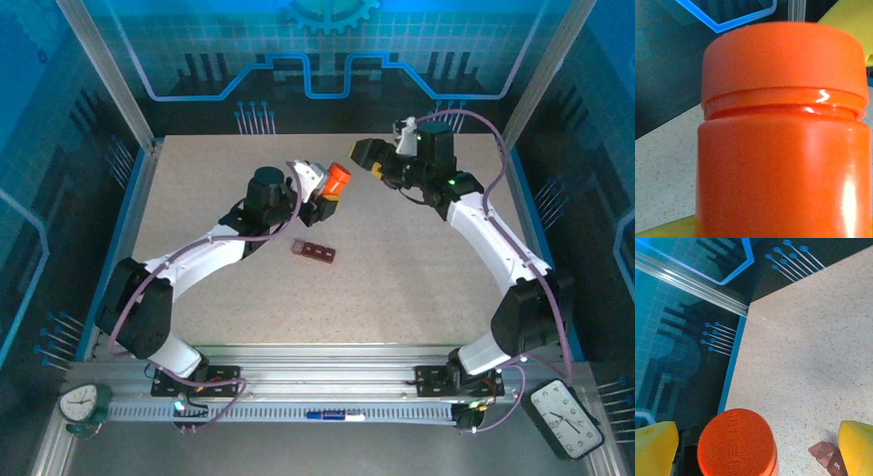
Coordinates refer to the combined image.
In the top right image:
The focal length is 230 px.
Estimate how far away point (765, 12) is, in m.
0.610
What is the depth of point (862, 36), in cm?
12.9
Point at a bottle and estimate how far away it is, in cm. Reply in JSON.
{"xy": [782, 177], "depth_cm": 4.9}
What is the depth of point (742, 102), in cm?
5.3
